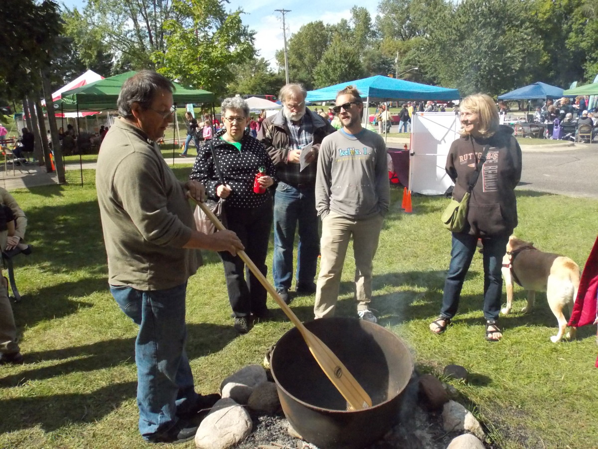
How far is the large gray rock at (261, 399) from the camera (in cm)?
262.5
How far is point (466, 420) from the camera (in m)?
2.373
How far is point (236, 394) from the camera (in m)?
2.764
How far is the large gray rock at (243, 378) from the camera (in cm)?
292.6
